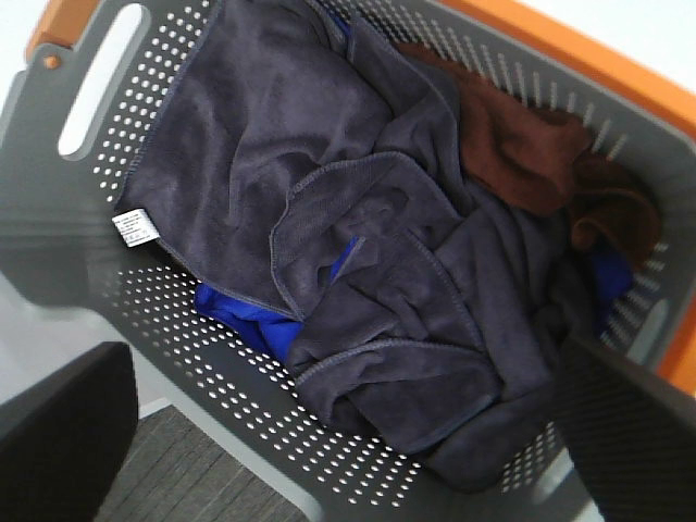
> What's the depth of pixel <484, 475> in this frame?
0.32 metres
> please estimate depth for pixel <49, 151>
0.37 metres
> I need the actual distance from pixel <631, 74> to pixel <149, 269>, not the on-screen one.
0.35 metres
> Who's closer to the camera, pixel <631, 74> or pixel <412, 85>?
pixel <631, 74>
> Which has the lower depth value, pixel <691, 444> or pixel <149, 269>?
pixel <691, 444>
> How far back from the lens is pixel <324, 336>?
0.38 metres
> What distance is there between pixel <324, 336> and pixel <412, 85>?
0.18 metres
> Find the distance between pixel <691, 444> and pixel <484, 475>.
0.27 metres
